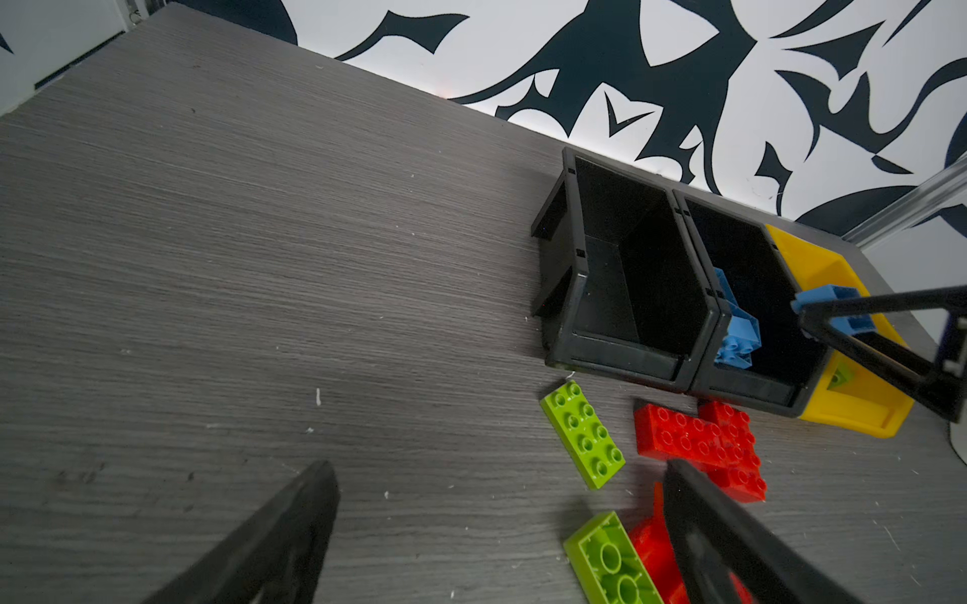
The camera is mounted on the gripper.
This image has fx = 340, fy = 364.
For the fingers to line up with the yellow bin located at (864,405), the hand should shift 357 millimetres right.
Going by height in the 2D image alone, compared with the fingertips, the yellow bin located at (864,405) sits higher.
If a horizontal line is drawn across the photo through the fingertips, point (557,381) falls above it.
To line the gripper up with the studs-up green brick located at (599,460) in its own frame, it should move 73 millimetres right and 115 millimetres down.
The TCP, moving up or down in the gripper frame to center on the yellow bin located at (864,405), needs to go 152 millimetres down.
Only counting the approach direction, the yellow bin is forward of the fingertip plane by 176 millimetres.
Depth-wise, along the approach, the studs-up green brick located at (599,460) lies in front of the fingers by 96 millimetres.
